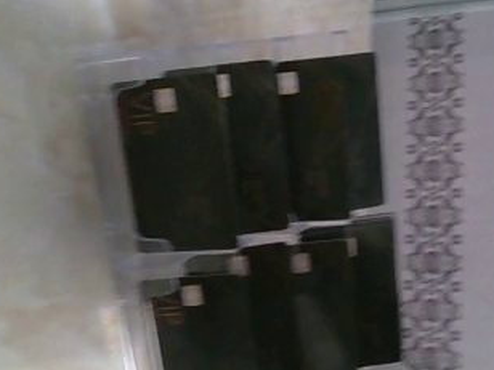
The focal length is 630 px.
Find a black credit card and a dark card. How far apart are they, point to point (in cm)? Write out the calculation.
Black credit card: pixel (321, 263), depth ~ 34.3 cm
Dark card: pixel (252, 100), depth ~ 30.4 cm
Offset in the image plane ~ 8.9 cm
Depth offset = 34.3 - 30.4 = 3.9 cm
Distance = sqrt(offset in the image plane**2 + depth offset**2) = sqrt(8.9**2 + 3.9**2) = 9.7 cm
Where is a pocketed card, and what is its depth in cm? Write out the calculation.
Location: (170, 116)
Edges: (165, 77), (193, 249)
Span in pixels = sqrt((193 - 165)**2 + (249 - 77)**2) = 174 px
Actual span ~ 8.4 cm
Distance = focal length * actual span / span in pixels = 630 * 8.4 / 174 = 30.4 cm
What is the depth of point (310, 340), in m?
0.35
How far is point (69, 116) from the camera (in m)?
0.28
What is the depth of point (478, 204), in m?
0.79
